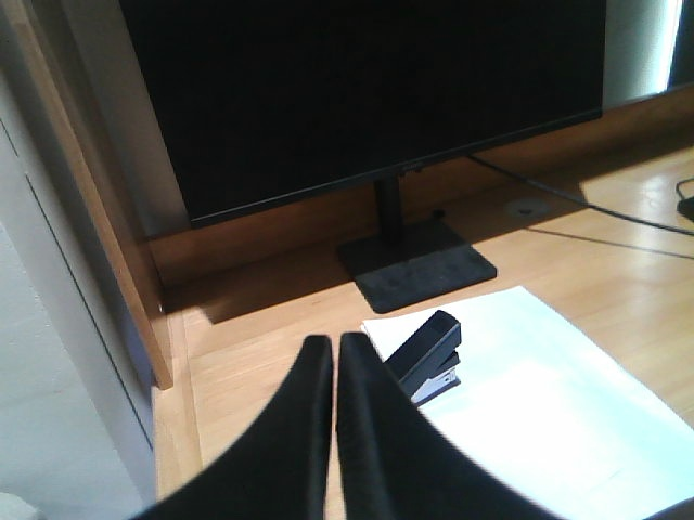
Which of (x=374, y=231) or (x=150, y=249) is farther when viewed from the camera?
(x=374, y=231)

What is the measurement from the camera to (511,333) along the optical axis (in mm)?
591

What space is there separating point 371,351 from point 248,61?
490 millimetres

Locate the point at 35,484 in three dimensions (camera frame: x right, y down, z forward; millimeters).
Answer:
(-328, 273, 597)

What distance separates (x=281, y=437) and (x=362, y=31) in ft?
1.793

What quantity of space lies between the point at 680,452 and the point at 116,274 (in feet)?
1.723

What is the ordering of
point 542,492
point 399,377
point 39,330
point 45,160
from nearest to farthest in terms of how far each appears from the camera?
point 542,492 < point 399,377 < point 39,330 < point 45,160

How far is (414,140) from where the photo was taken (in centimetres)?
62.8

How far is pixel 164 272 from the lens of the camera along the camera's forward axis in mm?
787

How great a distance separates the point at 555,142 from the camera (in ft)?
2.974

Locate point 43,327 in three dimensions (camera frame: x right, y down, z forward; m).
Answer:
(-0.280, 0.086, 0.526)

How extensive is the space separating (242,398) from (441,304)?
0.860ft

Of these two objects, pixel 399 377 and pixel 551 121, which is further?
pixel 551 121

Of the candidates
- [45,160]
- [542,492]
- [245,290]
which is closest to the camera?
[542,492]

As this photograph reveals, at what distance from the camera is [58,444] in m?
0.585

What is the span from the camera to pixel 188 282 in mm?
804

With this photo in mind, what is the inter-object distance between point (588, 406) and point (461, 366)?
121mm

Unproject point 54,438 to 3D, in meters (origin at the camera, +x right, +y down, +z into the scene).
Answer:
(-0.297, 0.214, 0.580)

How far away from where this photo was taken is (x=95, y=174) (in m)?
0.514

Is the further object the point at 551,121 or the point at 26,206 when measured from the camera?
the point at 551,121

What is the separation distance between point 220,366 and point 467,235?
0.403 m

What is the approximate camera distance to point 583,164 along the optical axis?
0.926 m

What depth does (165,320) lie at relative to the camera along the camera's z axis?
716mm
